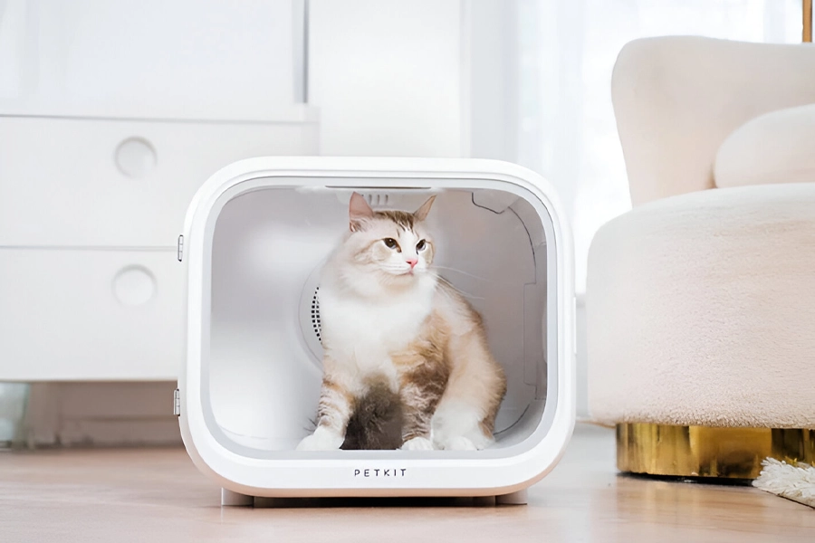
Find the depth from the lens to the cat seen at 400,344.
169.6 cm or so.

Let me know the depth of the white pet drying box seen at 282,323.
I'd say 177.0 cm.

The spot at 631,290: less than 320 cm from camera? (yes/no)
yes

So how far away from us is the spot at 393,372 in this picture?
Looks like 169.6 cm.

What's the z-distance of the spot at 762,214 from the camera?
Approximately 175.2 cm.

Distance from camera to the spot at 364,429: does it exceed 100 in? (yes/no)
no

